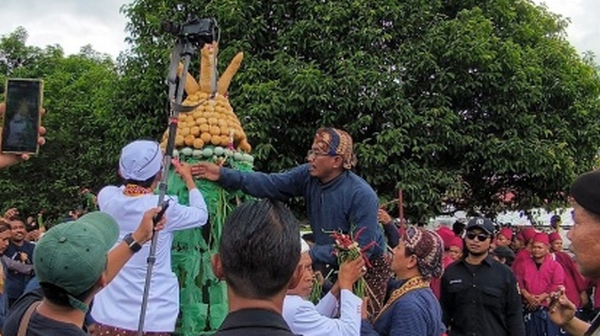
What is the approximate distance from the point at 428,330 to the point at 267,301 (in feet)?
6.73

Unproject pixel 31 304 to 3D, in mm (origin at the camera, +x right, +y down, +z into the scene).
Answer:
(-997, 508, 2238)

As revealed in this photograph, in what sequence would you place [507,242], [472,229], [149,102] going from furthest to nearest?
[149,102] → [507,242] → [472,229]

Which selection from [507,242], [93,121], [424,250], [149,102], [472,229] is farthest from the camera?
[93,121]

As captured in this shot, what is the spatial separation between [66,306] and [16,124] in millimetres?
709

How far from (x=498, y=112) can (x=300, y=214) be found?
4.05 meters

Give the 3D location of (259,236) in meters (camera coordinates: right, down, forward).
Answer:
(-0.12, 0.20, 1.79)

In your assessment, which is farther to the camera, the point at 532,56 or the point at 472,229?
the point at 532,56

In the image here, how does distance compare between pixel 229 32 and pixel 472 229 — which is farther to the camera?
pixel 229 32

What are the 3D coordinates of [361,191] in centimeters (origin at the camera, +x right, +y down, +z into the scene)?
(40, 15, 400)

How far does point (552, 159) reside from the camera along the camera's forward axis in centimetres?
1113

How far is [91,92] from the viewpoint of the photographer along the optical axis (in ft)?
65.2

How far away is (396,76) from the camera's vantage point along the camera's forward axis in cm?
1091

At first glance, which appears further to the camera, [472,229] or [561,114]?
[561,114]

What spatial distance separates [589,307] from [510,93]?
4.16 metres

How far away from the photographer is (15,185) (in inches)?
721

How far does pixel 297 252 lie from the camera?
1.85 m

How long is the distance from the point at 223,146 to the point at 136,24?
898 cm

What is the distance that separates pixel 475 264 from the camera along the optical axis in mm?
5821

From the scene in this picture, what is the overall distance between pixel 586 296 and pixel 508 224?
199 inches

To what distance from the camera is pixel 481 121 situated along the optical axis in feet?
38.0

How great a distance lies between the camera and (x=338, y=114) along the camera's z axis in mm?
10605

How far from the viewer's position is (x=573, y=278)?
8661 millimetres
